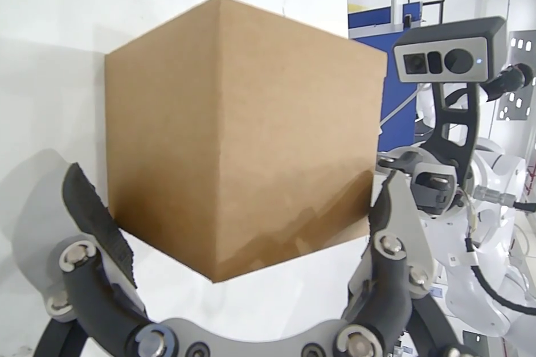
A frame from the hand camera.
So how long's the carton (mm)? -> Approximately 125 mm.
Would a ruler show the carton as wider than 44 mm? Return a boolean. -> True
